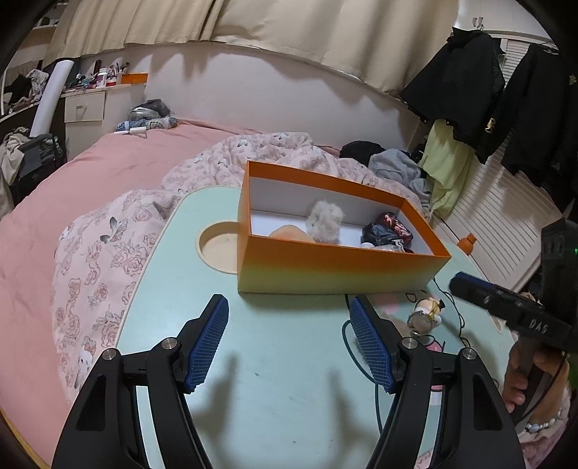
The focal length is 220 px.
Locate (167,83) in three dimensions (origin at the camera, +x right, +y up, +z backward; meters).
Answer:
(-0.779, 1.041, -1.012)

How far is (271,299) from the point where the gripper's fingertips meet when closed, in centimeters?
5.9

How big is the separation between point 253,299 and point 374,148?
128.0 cm

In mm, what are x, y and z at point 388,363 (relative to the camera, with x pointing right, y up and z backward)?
(36, -43, -65)

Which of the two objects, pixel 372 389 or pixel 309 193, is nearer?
pixel 372 389

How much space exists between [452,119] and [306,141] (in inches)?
30.25

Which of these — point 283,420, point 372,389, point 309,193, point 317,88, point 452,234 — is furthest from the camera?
point 317,88

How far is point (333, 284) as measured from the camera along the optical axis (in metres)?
0.196

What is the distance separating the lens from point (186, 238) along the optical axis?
0.209 metres

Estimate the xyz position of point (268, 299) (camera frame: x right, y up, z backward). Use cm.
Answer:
(-1.6, -4.8, -18.6)

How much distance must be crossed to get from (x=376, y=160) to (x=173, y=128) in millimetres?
1171

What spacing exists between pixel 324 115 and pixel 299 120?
0.158 m

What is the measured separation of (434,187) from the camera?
0.946 metres

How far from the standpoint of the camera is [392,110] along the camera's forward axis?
1.123 metres

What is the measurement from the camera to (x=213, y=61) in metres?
0.958

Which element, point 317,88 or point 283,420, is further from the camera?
point 317,88

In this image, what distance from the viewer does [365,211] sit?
296 millimetres

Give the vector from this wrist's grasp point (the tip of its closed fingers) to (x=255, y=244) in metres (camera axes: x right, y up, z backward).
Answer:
(-0.021, 0.034, -0.016)

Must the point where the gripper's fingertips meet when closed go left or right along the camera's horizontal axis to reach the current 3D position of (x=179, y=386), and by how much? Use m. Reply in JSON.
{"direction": "left", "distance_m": 0.036}

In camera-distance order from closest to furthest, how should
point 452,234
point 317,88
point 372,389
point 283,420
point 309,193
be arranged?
point 283,420
point 372,389
point 309,193
point 452,234
point 317,88

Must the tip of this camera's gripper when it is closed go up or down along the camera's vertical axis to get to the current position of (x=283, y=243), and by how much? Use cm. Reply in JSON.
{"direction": "up", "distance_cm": 3.4}

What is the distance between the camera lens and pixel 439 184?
887mm

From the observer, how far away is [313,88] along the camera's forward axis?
1.086m

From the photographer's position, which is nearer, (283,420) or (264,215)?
(283,420)

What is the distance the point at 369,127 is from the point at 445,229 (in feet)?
2.601

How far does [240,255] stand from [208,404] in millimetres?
115

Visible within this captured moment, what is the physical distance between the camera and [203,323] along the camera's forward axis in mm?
84
